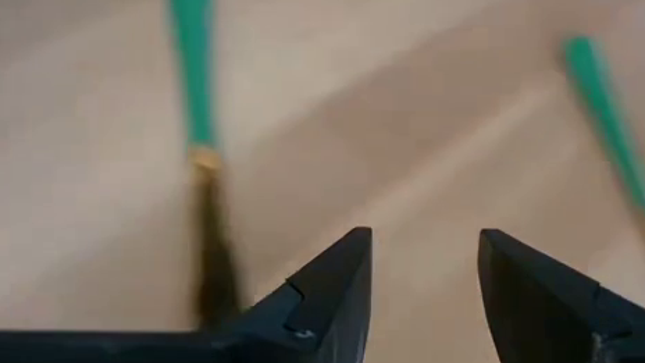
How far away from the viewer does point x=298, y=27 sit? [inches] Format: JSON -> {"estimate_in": 7.5}
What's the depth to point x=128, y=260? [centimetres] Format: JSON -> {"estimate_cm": 16.7}
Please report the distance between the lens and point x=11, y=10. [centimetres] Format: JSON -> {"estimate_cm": 16.7}
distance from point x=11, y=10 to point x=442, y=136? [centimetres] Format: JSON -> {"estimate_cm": 17.2}
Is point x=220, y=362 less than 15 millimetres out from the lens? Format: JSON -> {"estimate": false}
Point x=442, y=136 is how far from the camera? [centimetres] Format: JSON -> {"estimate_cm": 20.2}
